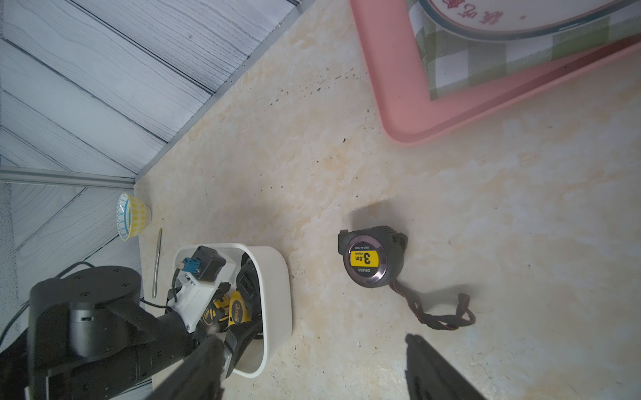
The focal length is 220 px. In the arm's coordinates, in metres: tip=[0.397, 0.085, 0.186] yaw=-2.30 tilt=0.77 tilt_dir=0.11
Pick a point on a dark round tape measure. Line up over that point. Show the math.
Dark round tape measure: at (370, 249)
Going straight down, the gripper lands at: (415, 266)
Offset right in the image ~ -0.034 m
Offset up in the image ~ 0.018 m
Image right, in the arm's axes = (cos(yaw), sin(yaw)) = (cos(-2.30), sin(-2.30)) = (-0.666, -0.746)
Image up, in the arm's axes = (-sin(yaw), cos(yaw)) = (0.746, -0.666)
Move = offset right * image right + offset up * image up = -0.034 * (-0.666, -0.746) + 0.018 * (0.746, -0.666) = (0.036, 0.013) m
Target = tip + move = (0.397, 0.085) + (0.036, 0.013) = (0.433, 0.098) m
Length of the move = sqrt(0.036**2 + 0.013**2) = 0.038 m
Lined up before the move (within 0.02 m)? 0.038 >= 0.02, so no
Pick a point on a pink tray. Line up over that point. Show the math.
Pink tray: at (417, 118)
Going straight down, the gripper lands at: (415, 266)
Offset right in the image ~ 0.004 m
Offset up in the image ~ 0.144 m
Image right, in the arm's axes = (cos(yaw), sin(yaw)) = (cos(-2.30), sin(-2.30)) = (-0.666, -0.746)
Image up, in the arm's axes = (-sin(yaw), cos(yaw)) = (0.746, -0.666)
Move = offset right * image right + offset up * image up = 0.004 * (-0.666, -0.746) + 0.144 * (0.746, -0.666) = (0.105, -0.099) m
Target = tip + move = (0.397, 0.085) + (0.105, -0.099) = (0.502, -0.014) m
Length of the move = sqrt(0.105**2 + (-0.099)**2) = 0.144 m
Lined up before the move (within 0.02 m)? 0.144 >= 0.02, so no
